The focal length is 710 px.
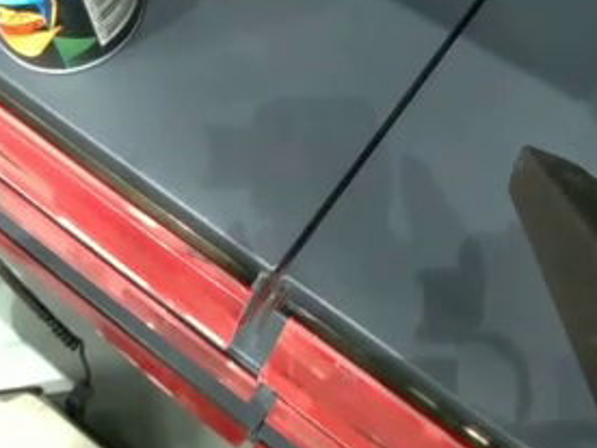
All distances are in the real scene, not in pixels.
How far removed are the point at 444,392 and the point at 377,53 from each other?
0.438 ft

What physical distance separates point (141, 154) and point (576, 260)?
19.5 cm

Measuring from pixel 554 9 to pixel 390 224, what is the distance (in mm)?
118

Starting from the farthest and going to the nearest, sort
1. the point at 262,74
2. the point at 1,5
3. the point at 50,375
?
1. the point at 50,375
2. the point at 262,74
3. the point at 1,5

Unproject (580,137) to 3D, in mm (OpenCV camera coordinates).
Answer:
(105, -33, 288)

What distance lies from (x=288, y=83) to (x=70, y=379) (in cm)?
103.5

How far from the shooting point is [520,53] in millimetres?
298

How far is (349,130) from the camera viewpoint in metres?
0.282

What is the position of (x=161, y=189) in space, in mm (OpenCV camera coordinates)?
(-53, -13, 268)

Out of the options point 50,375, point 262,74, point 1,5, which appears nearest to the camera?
point 1,5

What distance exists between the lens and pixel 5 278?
126.1 cm

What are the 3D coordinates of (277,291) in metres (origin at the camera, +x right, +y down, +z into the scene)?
(-0.008, 0.024, 0.263)

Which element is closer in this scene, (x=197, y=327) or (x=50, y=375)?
(x=197, y=327)

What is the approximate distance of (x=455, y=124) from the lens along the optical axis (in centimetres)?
28.6

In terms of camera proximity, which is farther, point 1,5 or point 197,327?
point 197,327

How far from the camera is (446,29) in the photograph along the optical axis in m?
0.300

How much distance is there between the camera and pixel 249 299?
25.9 centimetres

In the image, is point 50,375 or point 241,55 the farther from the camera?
point 50,375

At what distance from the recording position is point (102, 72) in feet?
0.931

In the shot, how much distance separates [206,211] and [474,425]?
117mm

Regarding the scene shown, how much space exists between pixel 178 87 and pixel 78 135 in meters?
0.044

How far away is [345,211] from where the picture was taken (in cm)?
27.1

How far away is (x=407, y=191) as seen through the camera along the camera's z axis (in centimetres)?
27.5
